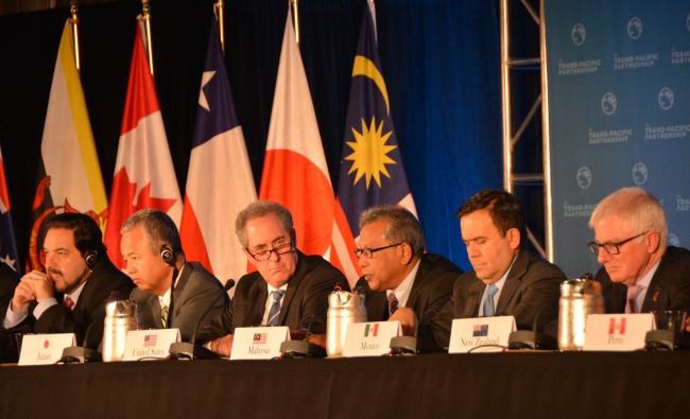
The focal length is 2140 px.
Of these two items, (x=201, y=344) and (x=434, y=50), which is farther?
(x=434, y=50)

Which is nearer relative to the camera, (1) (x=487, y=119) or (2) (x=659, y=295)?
(2) (x=659, y=295)

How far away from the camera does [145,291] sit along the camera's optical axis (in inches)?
362

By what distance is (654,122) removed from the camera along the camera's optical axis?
10100mm

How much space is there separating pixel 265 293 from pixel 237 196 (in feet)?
12.5

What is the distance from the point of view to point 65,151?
1320cm

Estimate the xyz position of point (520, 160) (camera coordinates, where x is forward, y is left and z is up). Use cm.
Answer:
(1147, -94, 26)

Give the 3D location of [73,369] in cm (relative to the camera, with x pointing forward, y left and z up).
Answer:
(665, 84, -50)

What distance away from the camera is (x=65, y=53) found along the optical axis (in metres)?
13.2

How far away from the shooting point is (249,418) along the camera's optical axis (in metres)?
5.87

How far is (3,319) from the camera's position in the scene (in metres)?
9.18

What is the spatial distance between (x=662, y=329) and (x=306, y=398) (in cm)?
109

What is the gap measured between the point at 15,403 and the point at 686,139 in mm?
4151

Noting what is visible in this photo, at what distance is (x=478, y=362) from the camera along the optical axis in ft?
16.9

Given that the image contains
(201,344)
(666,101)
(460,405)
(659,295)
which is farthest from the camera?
(666,101)

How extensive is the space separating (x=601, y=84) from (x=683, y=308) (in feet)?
14.1

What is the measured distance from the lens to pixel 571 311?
5553 millimetres

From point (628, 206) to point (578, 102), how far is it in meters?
3.90

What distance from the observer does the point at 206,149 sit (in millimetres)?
12476

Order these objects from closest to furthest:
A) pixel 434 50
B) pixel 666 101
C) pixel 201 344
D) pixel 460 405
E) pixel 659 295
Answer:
pixel 460 405
pixel 659 295
pixel 201 344
pixel 666 101
pixel 434 50

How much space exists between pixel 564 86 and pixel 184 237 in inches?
113

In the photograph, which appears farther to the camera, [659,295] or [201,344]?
[201,344]

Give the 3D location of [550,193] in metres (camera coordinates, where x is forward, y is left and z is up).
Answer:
(10.45, -1.00, 0.08)
